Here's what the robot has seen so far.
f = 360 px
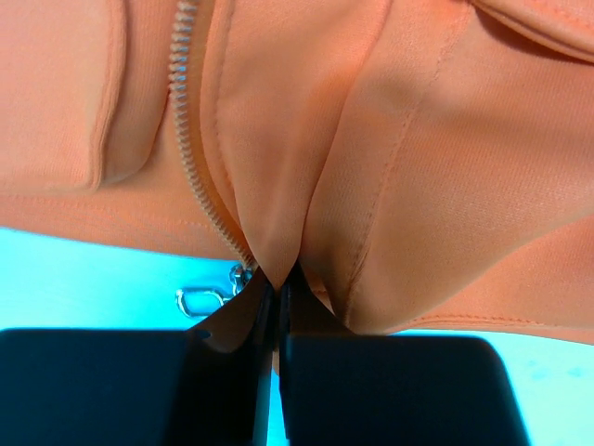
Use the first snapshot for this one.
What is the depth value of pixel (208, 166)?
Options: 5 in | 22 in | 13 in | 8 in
5 in
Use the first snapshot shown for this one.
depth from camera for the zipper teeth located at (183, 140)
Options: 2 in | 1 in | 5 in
5 in
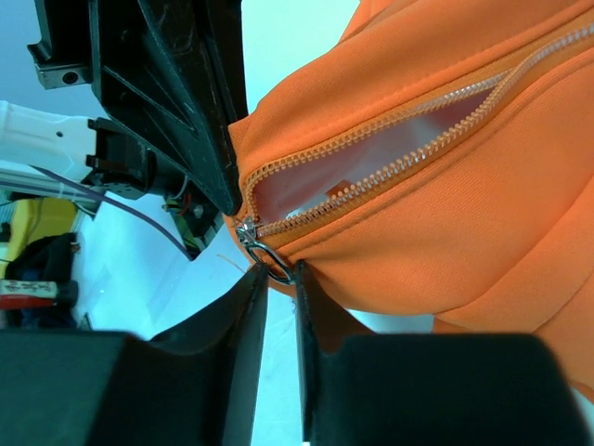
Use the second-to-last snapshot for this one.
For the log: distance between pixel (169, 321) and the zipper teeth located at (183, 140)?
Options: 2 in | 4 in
4 in
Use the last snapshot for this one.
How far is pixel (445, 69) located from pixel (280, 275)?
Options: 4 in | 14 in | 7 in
4 in
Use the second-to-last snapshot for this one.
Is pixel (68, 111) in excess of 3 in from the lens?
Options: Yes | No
Yes
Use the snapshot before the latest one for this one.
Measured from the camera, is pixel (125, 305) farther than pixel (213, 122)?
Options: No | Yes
Yes
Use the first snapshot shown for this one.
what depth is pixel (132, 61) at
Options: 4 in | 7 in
4 in
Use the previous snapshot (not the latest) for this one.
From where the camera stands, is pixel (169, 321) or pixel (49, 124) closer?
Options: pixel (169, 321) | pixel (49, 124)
pixel (49, 124)
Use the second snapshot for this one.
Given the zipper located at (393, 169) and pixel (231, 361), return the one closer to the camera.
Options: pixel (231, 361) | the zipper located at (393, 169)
pixel (231, 361)
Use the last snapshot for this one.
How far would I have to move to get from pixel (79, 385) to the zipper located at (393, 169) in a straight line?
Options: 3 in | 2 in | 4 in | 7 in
4 in
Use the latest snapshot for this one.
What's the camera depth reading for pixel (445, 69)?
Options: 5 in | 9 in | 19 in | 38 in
5 in
